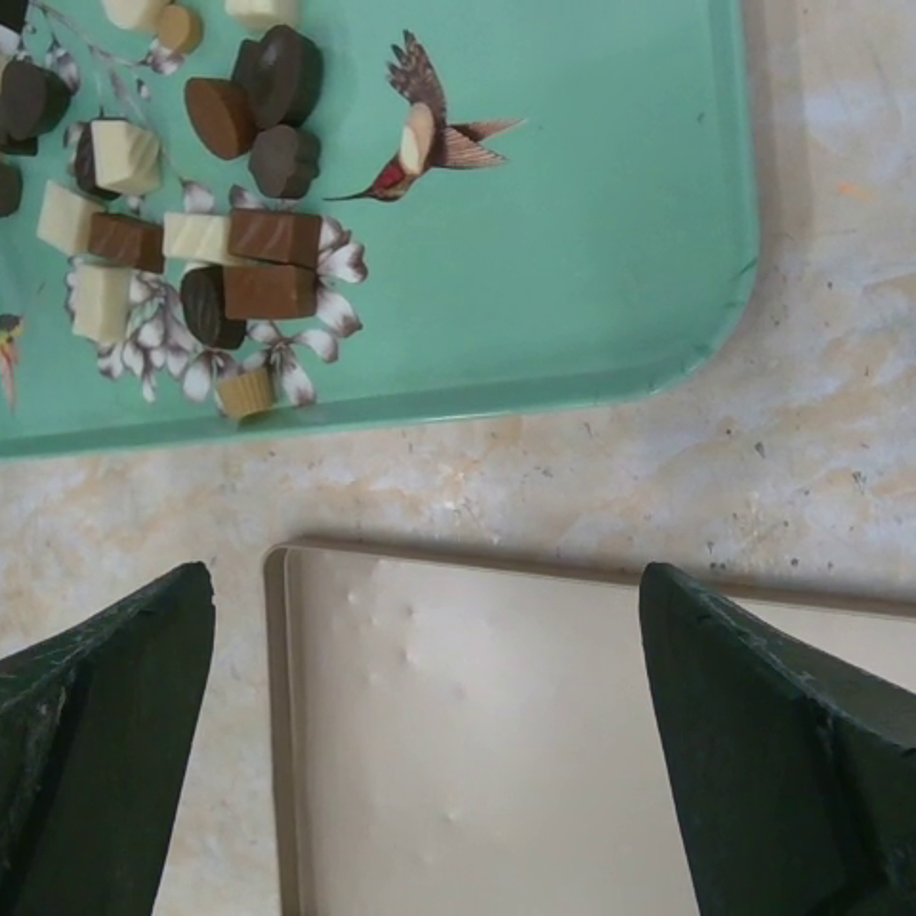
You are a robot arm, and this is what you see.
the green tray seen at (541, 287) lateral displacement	Right: 36 mm
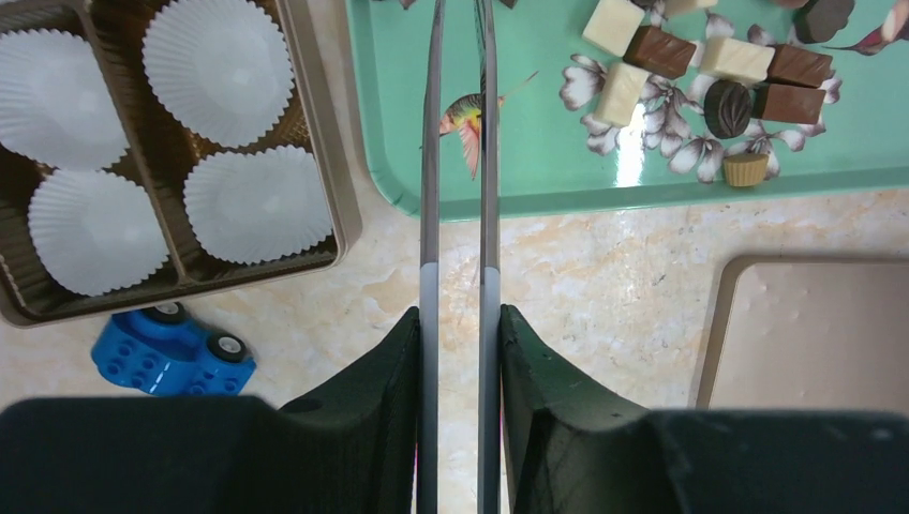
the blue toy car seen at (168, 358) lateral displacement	Left: 186 mm
